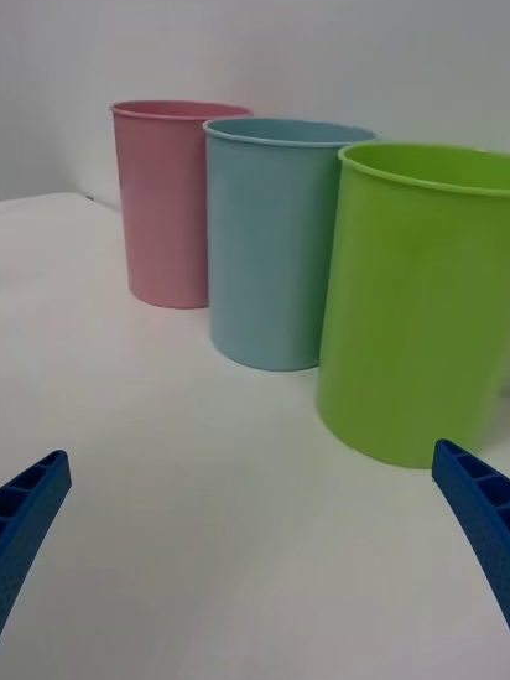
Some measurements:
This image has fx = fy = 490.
So which is further, the spot at (391, 206) or the spot at (11, 26)?
spot at (11, 26)
distance the spot at (391, 206) and the spot at (235, 335)
[m] Number only.
0.229
For the spot at (315, 77) and the spot at (322, 209), which is farther from the camera?
spot at (315, 77)
